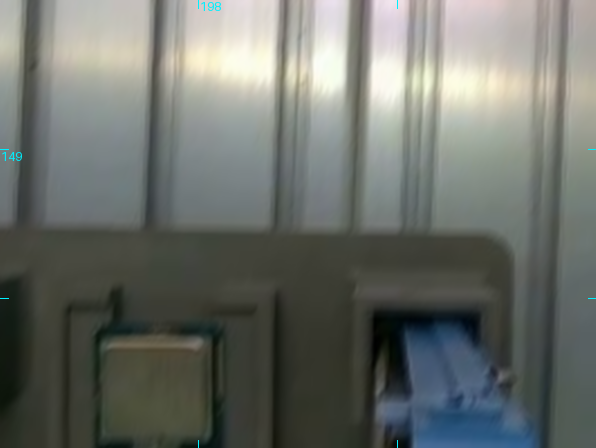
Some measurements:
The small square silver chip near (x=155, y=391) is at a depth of 10.3 inches.
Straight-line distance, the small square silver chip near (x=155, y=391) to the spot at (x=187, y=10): 4.6 inches.
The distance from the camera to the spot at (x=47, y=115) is 11.2 inches.
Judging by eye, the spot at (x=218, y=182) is 11.0 inches from the camera.
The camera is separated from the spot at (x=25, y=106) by 11.3 inches.
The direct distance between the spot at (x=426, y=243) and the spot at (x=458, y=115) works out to 1.6 inches.
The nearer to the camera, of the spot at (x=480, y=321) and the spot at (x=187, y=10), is the spot at (x=480, y=321).
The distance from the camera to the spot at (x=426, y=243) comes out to 10.5 inches.
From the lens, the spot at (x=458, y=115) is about 10.7 inches away.
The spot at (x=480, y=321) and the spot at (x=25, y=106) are 6.1 inches apart.
